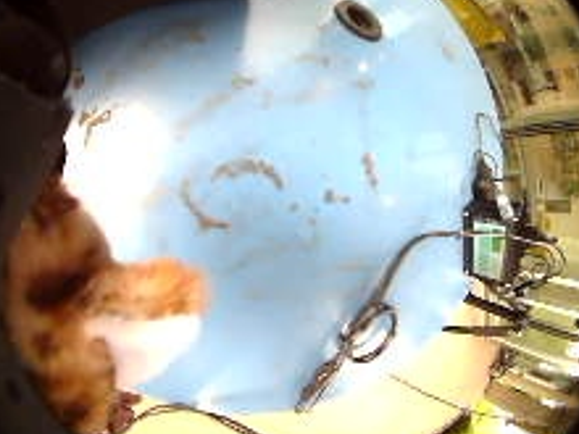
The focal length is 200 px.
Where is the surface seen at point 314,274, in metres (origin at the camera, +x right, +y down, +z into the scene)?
(0.024, 0.055, 0.186)

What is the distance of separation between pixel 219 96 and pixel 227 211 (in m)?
0.10

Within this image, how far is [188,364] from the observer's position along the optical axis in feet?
0.52

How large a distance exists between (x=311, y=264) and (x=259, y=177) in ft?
0.30

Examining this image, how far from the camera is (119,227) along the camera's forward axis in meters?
0.13

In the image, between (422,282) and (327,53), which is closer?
(327,53)

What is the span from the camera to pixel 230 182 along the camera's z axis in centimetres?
15.3

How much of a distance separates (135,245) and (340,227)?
183 millimetres

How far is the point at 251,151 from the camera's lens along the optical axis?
155 mm

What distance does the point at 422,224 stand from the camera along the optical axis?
22.8cm

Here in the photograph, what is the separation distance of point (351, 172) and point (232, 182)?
0.11 meters

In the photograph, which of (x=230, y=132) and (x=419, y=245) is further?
(x=419, y=245)

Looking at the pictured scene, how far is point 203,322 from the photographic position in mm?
158

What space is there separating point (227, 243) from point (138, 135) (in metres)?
0.12

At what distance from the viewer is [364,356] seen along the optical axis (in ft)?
0.71

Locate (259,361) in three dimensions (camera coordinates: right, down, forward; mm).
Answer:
(-30, 153, 180)

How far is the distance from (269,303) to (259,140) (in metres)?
0.14

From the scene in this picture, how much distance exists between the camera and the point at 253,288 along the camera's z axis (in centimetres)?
16.9

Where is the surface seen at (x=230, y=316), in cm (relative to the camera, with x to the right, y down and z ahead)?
(-5.3, 9.1, 16.5)

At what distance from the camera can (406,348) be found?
0.25 metres

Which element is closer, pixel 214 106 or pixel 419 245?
pixel 214 106
